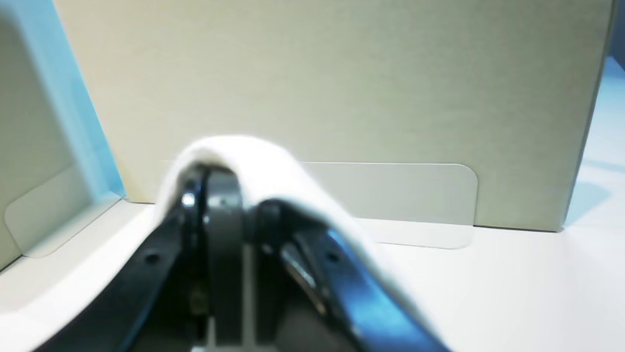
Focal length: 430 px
I'm trying to tell which is farther from the camera, the spot at pixel (550, 22) or the spot at pixel (40, 193). Answer in a sentence.
Of the spot at pixel (550, 22) and the spot at pixel (40, 193), the camera is farther from the spot at pixel (40, 193).

The spot at pixel (38, 105) — depth? Answer in a sentence.
The spot at pixel (38, 105) has a depth from the camera of 69.4 centimeters.

The spot at pixel (480, 310) vs the spot at pixel (82, 264), which is nearer the lens? Answer in a sentence.
In the comparison between the spot at pixel (480, 310) and the spot at pixel (82, 264), the closer to the camera is the spot at pixel (480, 310).

In three-dimensional space, how far apart are the spot at pixel (559, 127) and the spot at pixel (148, 22)? Answer in a sentence.
The distance from the spot at pixel (559, 127) to the spot at pixel (148, 22) is 54.4 centimeters.

What depth would a depth sensor at the camera report for the spot at pixel (148, 22)? Answer in a sentence.
The distance from the camera to the spot at pixel (148, 22) is 59.1 centimeters.

camera to the spot at pixel (559, 127) distance pls
Answer in a sentence.
The picture puts the spot at pixel (559, 127) at a depth of 54.6 centimeters.

Not the pixel distance, the real one: how far is the spot at pixel (82, 264) from the spot at pixel (38, 105)? Answer in a sentence.
In the real scene, the spot at pixel (82, 264) and the spot at pixel (38, 105) are separated by 28.5 centimeters, point to point.

